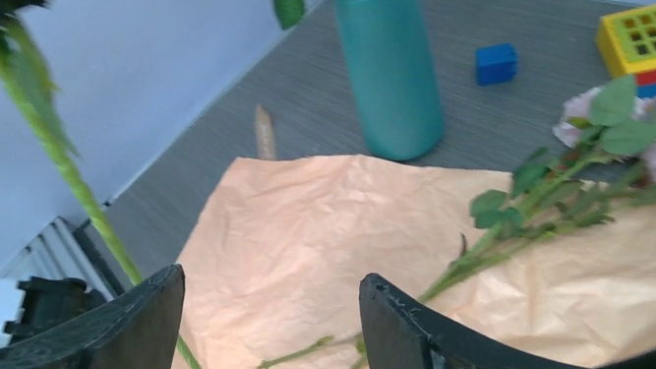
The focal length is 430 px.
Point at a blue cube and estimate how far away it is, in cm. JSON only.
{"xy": [496, 63], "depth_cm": 51.7}
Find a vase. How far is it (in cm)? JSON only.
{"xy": [390, 78], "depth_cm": 43.4}
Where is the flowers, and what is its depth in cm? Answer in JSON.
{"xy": [635, 132], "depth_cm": 38.3}
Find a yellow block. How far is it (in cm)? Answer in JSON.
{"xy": [644, 35], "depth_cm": 45.2}
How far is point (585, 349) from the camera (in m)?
0.344
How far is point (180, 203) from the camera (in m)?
0.656
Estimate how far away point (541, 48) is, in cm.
54.0
